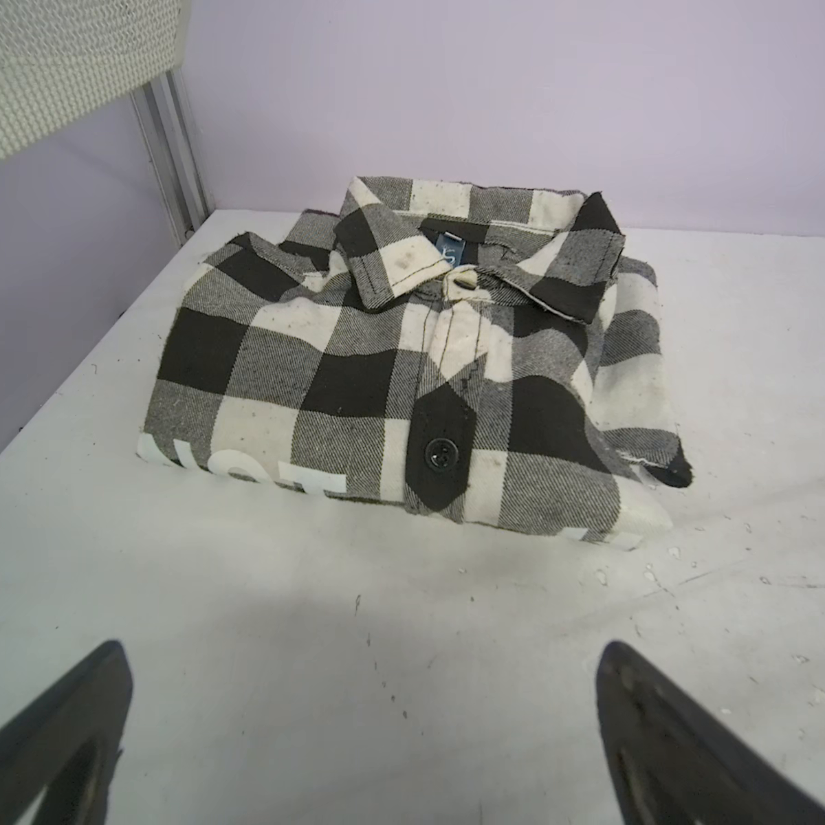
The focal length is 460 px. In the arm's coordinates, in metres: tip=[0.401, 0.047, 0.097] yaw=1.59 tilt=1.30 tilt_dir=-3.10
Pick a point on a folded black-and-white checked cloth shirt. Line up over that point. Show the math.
Folded black-and-white checked cloth shirt: at (398, 386)
Spot straight below the gripper: (383, 774)
Offset right in the image ≈ 0.012 m
Offset up in the image ≈ 0.120 m
Image right, in the arm's axes = (cos(yaw), sin(yaw)) = (cos(1.59), sin(1.59)) = (-0.019, 1.000)
Image up, in the arm's axes = (-sin(yaw), cos(yaw)) = (-1.000, -0.019)
Move = offset right * image right + offset up * image up = 0.012 * (-0.019, 1.000) + 0.120 * (-1.000, -0.019) = (-0.120, 0.010) m
Goal = tip + move = (0.401, 0.047) + (-0.120, 0.010) = (0.281, 0.057) m
Length of the move = sqrt((-0.120)^2 + 0.010^2) = 0.120 m
Already lined up (within 0.02 m)? 0.120 >= 0.02, so no
